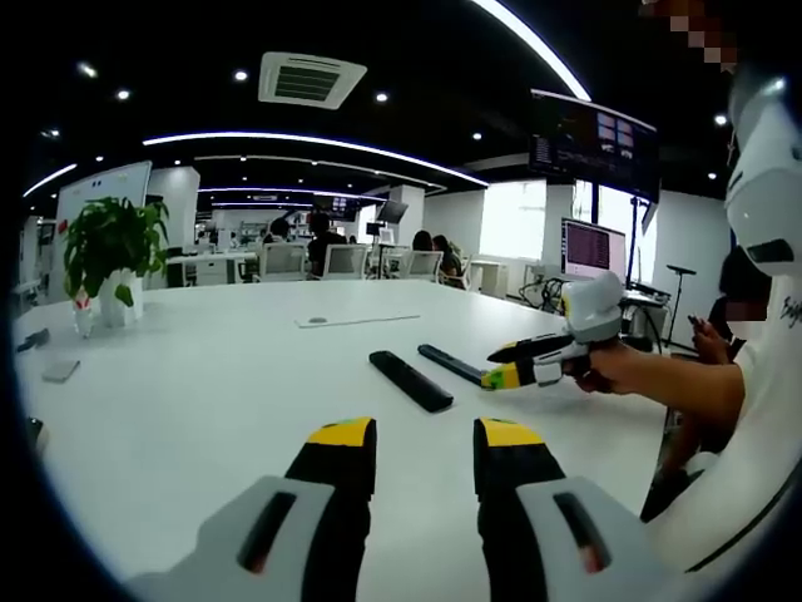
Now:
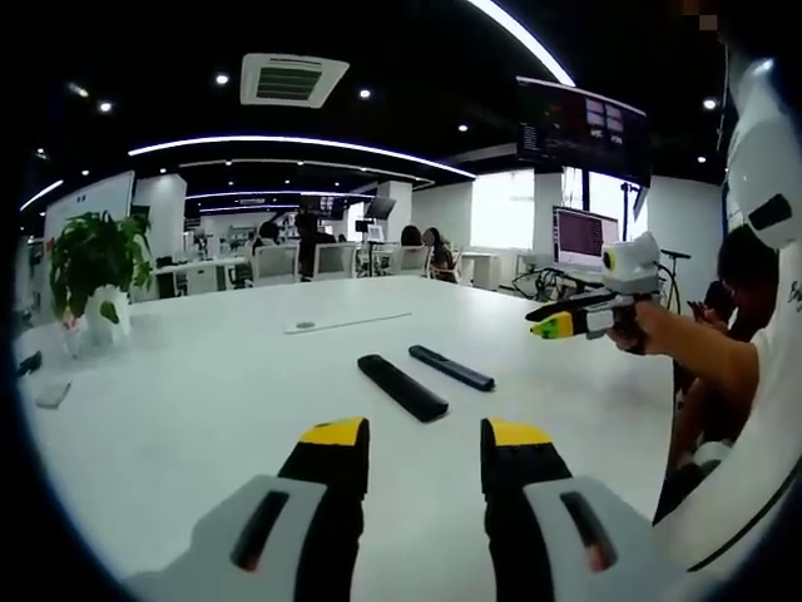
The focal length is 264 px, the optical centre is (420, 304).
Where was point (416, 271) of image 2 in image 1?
[425, 276]
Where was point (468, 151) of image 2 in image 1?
[480, 159]
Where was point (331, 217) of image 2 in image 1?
[343, 218]
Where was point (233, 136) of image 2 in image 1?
[249, 132]
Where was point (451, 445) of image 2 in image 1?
[453, 439]
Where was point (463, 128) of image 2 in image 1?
[476, 136]
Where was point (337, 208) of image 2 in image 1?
[350, 210]
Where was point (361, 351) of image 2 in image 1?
[372, 347]
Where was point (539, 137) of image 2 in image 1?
[551, 149]
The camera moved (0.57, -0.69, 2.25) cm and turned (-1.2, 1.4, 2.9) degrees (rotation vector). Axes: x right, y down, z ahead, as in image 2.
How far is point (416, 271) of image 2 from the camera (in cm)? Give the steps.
Match in image 1: (425, 276)
Lens distortion: small
With the camera's turn undone = (425, 276) rotated by (1.2, -1.4, -2.9) degrees = (417, 270)
Disparity in x = 417 - 416 = 1 px, too small to triangulate
Depth ~ 303.3 cm
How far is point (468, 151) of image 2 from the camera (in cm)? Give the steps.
Match in image 1: (480, 159)
Lens distortion: too large to triangulate
Depth ~ 427.8 cm
